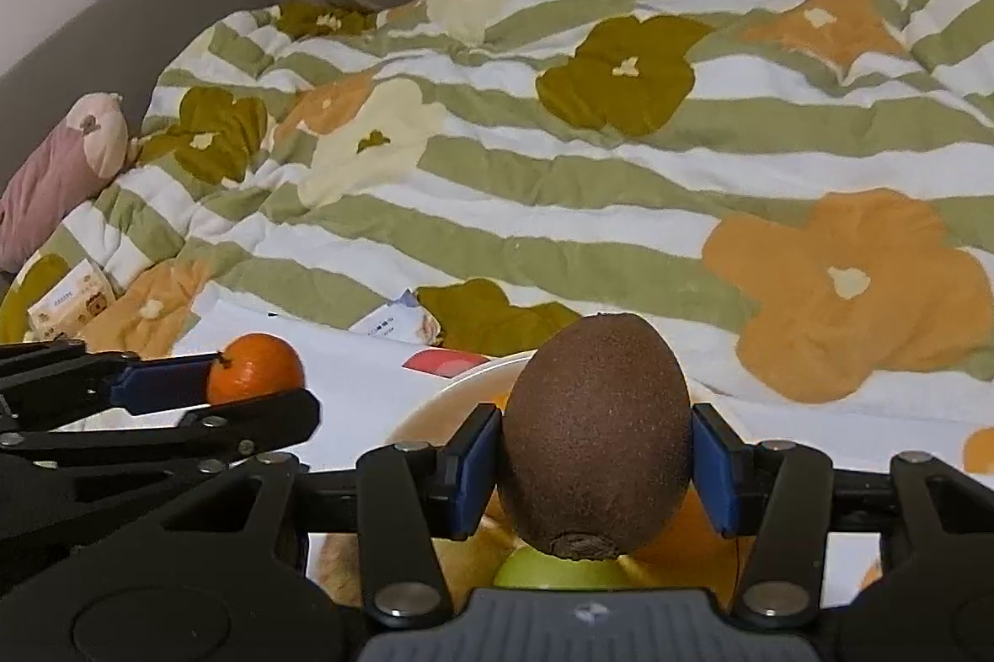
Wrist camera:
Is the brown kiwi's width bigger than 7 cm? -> no
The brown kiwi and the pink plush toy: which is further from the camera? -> the pink plush toy
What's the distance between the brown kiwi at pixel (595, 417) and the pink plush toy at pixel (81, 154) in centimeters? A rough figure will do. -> 117 cm
